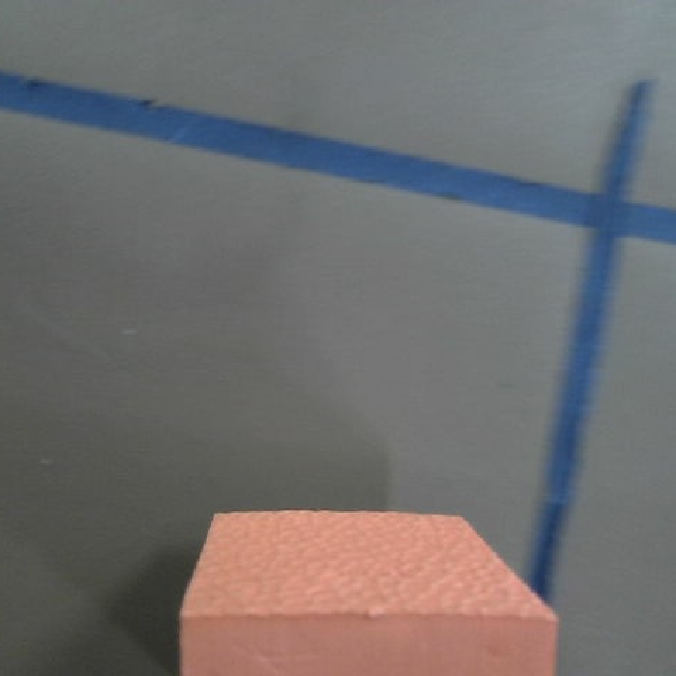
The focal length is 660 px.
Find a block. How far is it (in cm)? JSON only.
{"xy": [295, 592], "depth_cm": 10.8}
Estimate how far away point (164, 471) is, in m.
0.178
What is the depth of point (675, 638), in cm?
19.3
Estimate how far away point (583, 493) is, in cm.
19.0
